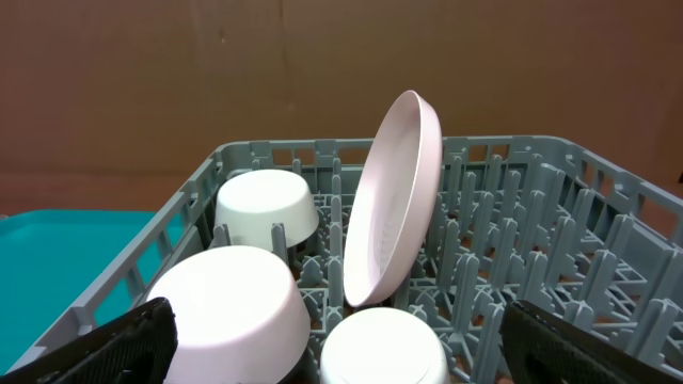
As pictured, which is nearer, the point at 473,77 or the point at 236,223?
the point at 236,223

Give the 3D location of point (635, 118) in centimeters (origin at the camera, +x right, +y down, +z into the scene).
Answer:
(47.6, -11.5, 55.0)

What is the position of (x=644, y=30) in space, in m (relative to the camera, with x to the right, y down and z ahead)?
(0.444, -0.233, 0.499)

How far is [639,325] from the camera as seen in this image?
0.272 meters

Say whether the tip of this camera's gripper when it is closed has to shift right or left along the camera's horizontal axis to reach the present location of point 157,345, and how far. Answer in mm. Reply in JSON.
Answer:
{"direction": "left", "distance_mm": 45}

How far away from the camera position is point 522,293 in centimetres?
30.3

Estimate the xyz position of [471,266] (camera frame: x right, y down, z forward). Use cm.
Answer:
(10.3, 5.9, 26.9)

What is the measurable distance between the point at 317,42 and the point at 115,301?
0.441 meters

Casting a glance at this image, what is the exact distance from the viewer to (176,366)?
0.666 ft

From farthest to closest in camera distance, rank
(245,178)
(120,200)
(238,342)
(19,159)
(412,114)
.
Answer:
(19,159) > (120,200) > (245,178) > (412,114) > (238,342)

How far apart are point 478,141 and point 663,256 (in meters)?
0.243

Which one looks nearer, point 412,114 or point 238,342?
point 238,342

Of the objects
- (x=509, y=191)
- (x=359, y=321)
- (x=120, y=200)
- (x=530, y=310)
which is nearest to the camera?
(x=530, y=310)

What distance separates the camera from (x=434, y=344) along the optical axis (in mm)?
155

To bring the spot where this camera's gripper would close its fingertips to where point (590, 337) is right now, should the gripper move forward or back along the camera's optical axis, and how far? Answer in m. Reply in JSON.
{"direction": "back", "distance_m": 0.025}

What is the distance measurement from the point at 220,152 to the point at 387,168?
0.788ft

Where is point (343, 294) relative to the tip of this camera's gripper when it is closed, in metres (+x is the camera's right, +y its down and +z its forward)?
(0.005, 0.065, 0.236)

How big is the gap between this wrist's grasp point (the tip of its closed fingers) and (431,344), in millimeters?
81

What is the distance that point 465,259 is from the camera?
0.272m

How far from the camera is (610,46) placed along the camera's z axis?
511 millimetres

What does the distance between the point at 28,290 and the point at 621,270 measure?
24.61 inches

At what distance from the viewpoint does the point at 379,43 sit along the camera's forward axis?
1.756ft

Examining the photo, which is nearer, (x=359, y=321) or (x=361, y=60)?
(x=359, y=321)

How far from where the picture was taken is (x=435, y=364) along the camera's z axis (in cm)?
14.7

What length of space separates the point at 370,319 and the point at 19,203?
26.85 inches

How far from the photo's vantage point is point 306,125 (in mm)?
600

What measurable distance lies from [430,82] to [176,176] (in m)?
0.491
